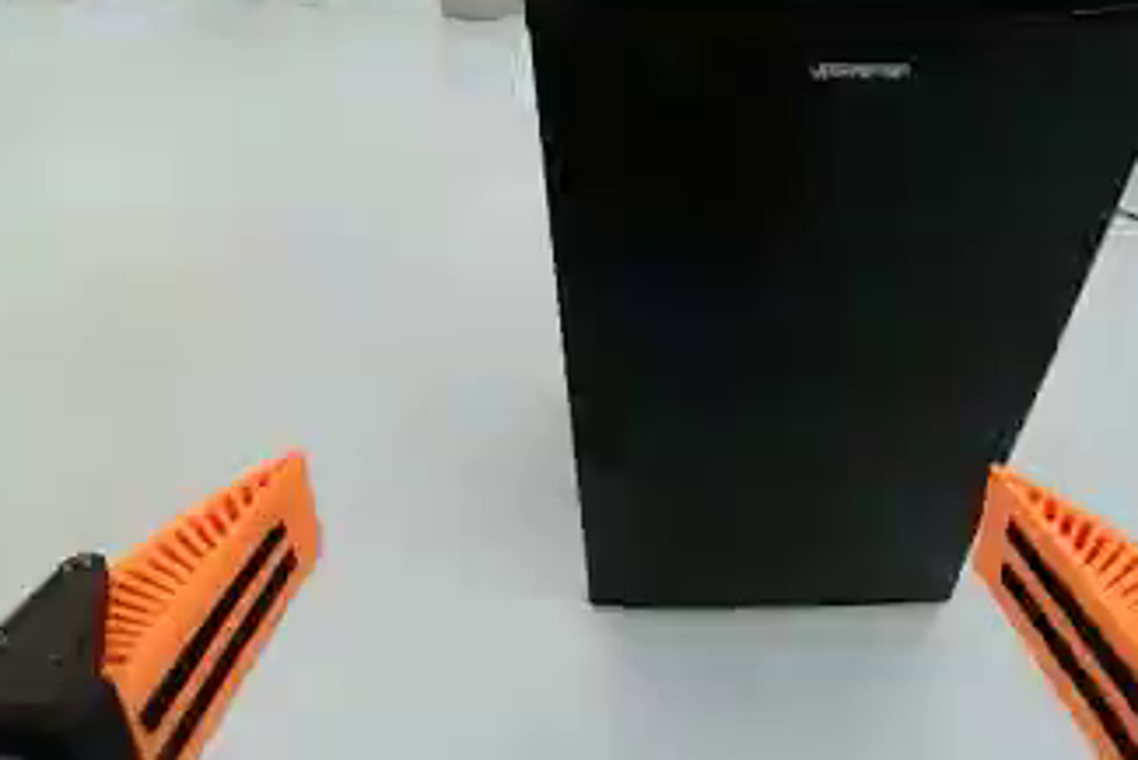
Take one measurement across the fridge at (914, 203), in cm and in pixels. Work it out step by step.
Actual span: about 46.3 cm
Edges: (551, 240), (1126, 182)
Span in pixels = sqrt((1126 - 551)^2 + (240 - 182)^2) = 578 px
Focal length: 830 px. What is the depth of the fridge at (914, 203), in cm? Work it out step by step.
Distance = focal length * actual span / span in pixels = 830 * 46.3 / 578 = 66.5 cm
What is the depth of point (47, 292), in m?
1.52
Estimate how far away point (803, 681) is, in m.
0.99
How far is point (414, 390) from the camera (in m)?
1.34
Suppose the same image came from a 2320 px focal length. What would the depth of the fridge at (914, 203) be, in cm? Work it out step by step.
Distance = focal length * actual span / span in pixels = 2320 * 46.3 / 578 = 185.8 cm
